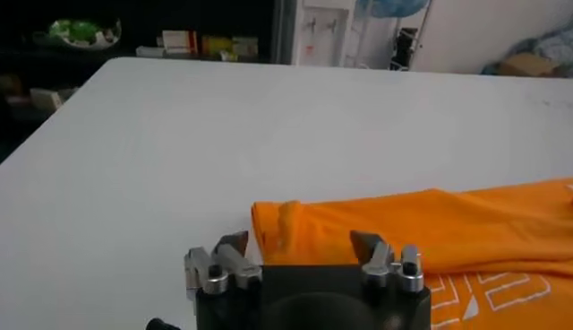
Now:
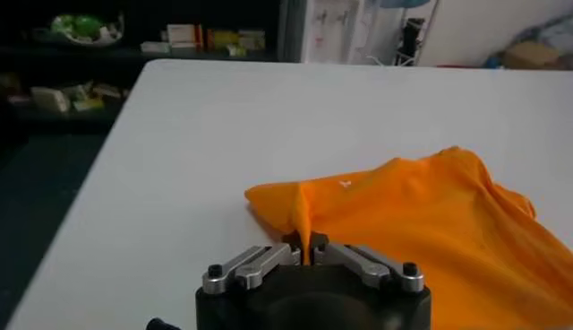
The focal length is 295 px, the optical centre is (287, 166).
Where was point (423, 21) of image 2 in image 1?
[415, 30]
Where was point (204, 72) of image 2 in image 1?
[161, 69]
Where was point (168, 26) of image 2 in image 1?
[163, 32]
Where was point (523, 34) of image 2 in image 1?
[519, 46]
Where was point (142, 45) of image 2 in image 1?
[137, 49]
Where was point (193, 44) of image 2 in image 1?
[188, 49]
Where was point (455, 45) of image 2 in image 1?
[450, 55]
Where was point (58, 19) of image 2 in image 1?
[56, 23]
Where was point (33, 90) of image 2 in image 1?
[32, 91]
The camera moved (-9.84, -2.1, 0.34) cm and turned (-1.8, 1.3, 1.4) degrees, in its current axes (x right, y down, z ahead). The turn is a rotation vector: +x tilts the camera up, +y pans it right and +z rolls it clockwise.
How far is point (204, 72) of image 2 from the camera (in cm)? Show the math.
Match in image 1: (161, 69)
Lens distortion: small
Without the rotation = (161, 69) rotated by (1.8, -1.3, -1.4) degrees = (149, 61)
Shift in x = 149 − 204 = -55 px
Pixels from centre = 149 − 287 = -138 px
Depth = (focal length × move right − pixels from centre × move ahead) ÷ shift = (295 × (-9.84) − (-138) × 0.34) ÷ (-55) = (-2902.8 − (-46.92)) ÷ (-55) = -2855.88 ÷ (-55) = 51.9 cm
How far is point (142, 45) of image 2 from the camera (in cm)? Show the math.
Match in image 1: (137, 49)
Lens distortion: small
Without the rotation = (137, 49) rotated by (1.8, -1.3, -1.4) degrees = (123, 41)
Shift in x = 123 − 142 = -19 px
Pixels from centre = 123 − 287 = -164 px
Depth = (focal length × move right − pixels from centre × move ahead) ÷ shift = (295 × (-9.84) − (-164) × 0.34) ÷ (-19) = (-2902.8 − (-55.76)) ÷ (-19) = -2847.04 ÷ (-19) = 149.8 cm
